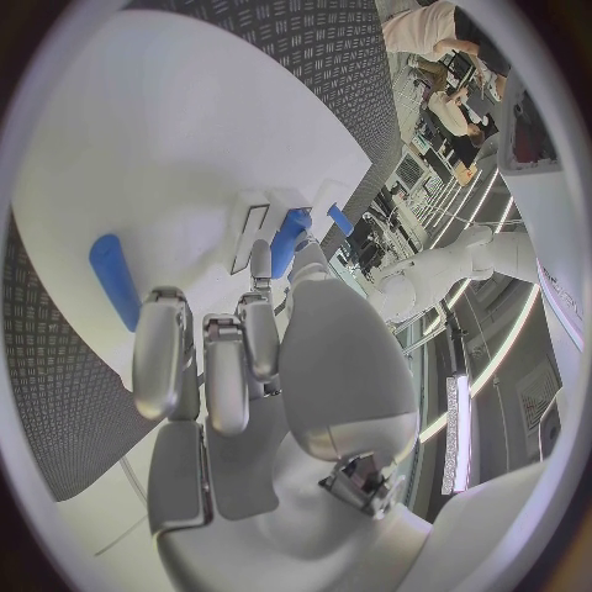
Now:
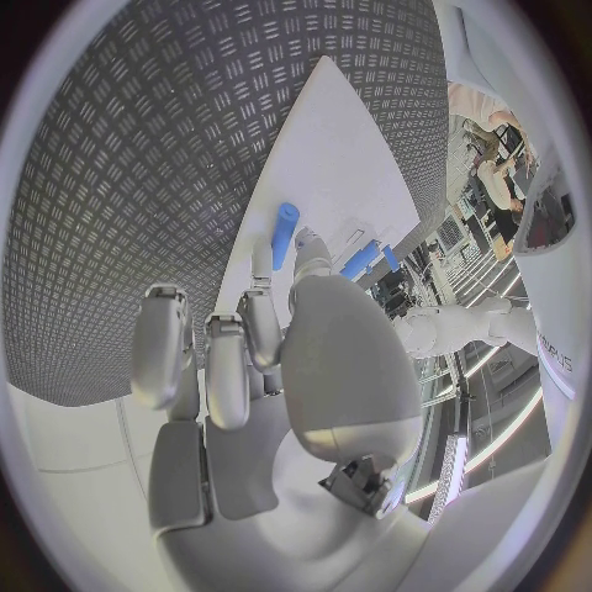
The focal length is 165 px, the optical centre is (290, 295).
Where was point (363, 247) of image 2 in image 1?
[282, 226]
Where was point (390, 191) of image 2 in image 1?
[300, 127]
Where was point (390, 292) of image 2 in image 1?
[361, 247]
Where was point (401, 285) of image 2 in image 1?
[370, 236]
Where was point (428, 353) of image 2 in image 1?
[409, 314]
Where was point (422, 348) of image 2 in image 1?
[401, 312]
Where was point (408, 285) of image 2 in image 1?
[377, 234]
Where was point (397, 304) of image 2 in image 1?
[370, 255]
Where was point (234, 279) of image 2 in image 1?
[118, 349]
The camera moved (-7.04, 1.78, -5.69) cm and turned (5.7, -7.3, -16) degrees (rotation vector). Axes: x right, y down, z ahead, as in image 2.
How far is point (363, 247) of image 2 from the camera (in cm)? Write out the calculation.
In image 1: (282, 226)
Lens distortion: too large to triangulate
Depth ≈ 19.5 cm
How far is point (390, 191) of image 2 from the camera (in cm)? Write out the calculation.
In image 1: (300, 127)
Lens distortion: too large to triangulate
Depth ≈ 15.3 cm
